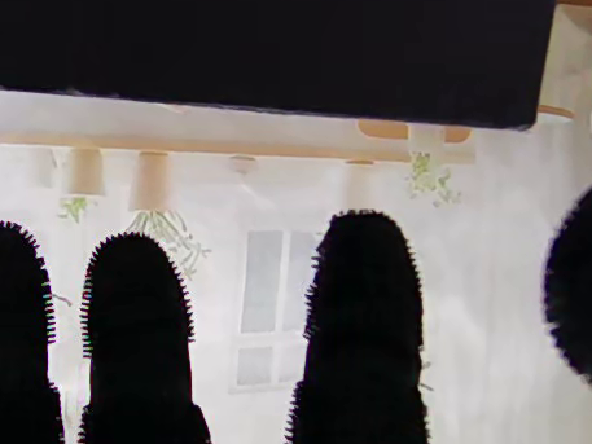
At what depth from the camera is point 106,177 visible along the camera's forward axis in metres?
0.560

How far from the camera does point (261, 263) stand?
646 mm

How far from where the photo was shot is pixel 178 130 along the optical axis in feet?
1.943

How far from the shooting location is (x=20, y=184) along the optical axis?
52.2cm

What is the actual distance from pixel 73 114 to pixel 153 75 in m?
0.429

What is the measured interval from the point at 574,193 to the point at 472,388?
255 mm

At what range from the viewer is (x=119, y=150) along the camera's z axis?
0.564m

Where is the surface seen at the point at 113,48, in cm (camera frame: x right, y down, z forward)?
(-3.6, -3.5, 13.7)

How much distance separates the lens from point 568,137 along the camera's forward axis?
871 millimetres

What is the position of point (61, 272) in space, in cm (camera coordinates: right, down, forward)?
(-18.8, 4.1, 54.3)

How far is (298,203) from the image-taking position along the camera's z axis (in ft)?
2.176

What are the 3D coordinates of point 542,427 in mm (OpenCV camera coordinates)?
(267, 233, 876)

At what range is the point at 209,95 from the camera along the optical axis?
15.0cm

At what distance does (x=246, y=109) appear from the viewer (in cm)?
15.6
